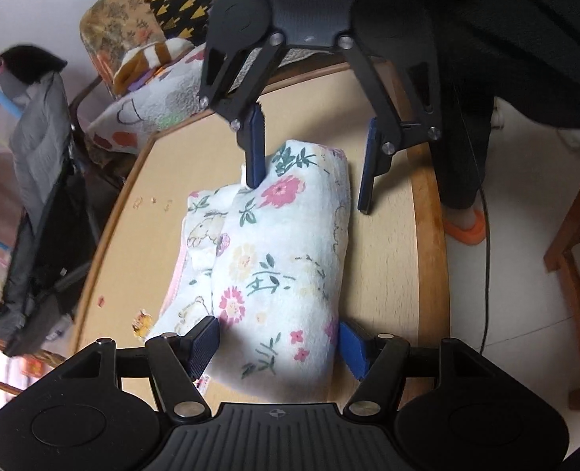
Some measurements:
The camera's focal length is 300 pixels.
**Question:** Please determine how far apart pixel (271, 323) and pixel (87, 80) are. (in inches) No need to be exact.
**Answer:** They're about 72 in apart.

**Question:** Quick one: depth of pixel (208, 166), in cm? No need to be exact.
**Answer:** It's roughly 35 cm from the lens.

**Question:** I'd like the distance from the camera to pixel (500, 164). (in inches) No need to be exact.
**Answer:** Maybe 29 in.

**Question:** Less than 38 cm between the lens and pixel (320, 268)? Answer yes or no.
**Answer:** Yes.

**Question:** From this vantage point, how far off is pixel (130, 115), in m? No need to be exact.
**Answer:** About 0.93 m.

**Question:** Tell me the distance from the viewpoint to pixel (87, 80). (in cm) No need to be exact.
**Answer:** I'd say 123 cm.

